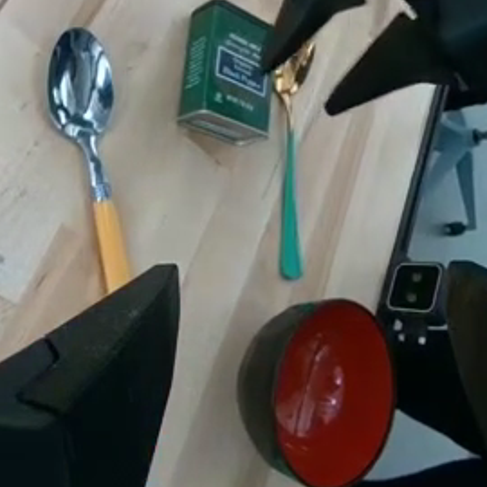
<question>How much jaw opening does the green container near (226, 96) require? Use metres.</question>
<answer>around 0.058m</answer>
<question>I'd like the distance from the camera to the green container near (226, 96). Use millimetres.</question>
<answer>around 374mm</answer>
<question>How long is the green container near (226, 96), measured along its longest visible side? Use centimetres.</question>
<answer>around 8.8cm</answer>
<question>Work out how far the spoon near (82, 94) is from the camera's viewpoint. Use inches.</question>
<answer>around 12.7in</answer>
